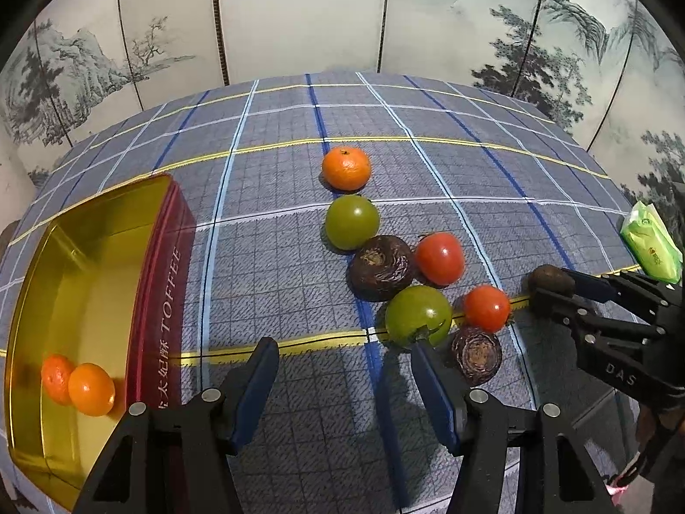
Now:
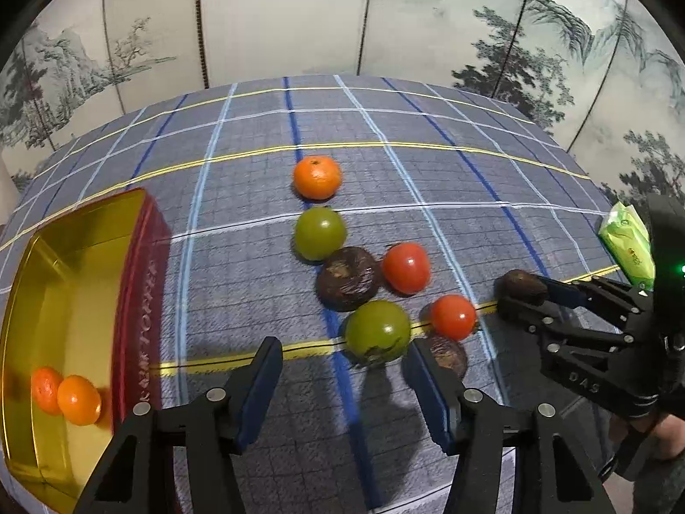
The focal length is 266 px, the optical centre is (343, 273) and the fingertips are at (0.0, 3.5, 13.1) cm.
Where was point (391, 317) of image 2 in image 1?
[433, 302]
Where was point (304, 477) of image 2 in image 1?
[331, 475]
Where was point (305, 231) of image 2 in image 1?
[337, 219]
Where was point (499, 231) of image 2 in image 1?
[526, 226]
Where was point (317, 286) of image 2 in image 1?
[349, 275]
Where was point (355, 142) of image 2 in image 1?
[382, 136]
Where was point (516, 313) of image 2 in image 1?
[549, 306]
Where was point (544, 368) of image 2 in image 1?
[580, 361]
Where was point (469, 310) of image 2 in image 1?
[503, 301]
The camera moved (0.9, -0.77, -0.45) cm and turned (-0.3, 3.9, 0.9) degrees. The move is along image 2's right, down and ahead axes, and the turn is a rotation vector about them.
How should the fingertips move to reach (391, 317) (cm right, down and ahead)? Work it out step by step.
Same point in image 1: (433, 302)
Lens distortion: too large to triangulate
Estimated depth ≈ 13.5 cm
Right of the camera = (x - centre x) · depth / focal length = (391 - 343) · 13.5 / 266 = 2.4 cm
Down from the camera = (y - centre y) · depth / focal length = (317 - 273) · 13.5 / 266 = 2.2 cm
From the fingertips = (right, down, depth) - fingertips = (2.4, 2.2, 13.5) - (0.0, 3.5, 13.1) = (2.4, -1.3, 0.4) cm
Is that point where the fingertips would close? maybe
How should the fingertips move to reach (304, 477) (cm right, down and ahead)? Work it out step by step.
Same point in image 1: (331, 475)
Lens distortion: too large to triangulate
Estimated depth ≈ 11.1 cm
Right of the camera ≈ -2.1 cm
Down from the camera ≈ 11.0 cm
From the fingertips = (right, down, depth) - fingertips = (-2.1, 11.0, 11.1) - (0.0, 3.5, 13.1) = (-2.1, 7.5, -2.0) cm
Is that point where the fingertips would close? no
